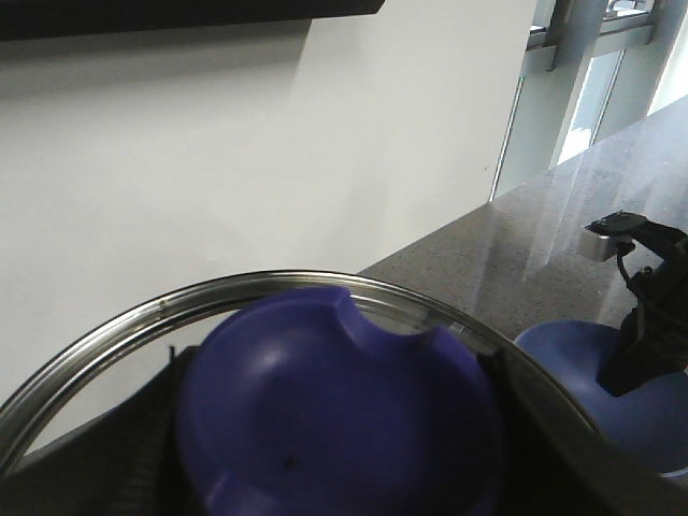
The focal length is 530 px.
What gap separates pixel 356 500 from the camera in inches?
3.37

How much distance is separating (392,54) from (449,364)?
0.454 metres

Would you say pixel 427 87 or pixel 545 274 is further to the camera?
pixel 545 274

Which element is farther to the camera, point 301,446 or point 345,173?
point 345,173

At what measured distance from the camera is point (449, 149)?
660 millimetres

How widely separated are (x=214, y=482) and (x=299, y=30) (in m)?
0.386

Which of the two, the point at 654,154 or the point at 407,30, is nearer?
the point at 407,30

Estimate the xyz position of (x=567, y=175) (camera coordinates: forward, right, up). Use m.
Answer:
(0.924, 0.386, 0.106)

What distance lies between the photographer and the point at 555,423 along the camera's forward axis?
7.9 centimetres

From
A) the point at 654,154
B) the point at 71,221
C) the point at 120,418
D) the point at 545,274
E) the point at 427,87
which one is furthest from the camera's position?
the point at 654,154

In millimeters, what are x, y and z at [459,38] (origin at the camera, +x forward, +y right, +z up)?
(572, 123, 213)

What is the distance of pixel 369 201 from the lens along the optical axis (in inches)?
22.77

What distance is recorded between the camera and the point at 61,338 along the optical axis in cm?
36.9

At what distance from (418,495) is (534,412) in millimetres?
23

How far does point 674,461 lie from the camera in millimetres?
407

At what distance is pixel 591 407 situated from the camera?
0.454 meters

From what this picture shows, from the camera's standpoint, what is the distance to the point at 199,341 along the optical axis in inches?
7.38

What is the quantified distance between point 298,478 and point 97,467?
32 mm

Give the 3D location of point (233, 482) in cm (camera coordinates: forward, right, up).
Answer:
(7.8, -1.6, -3.6)

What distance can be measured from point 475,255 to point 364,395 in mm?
611

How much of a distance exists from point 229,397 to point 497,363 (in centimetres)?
4.9

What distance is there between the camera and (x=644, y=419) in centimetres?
43.7

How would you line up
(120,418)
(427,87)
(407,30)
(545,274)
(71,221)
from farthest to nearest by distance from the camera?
1. (545,274)
2. (427,87)
3. (407,30)
4. (71,221)
5. (120,418)
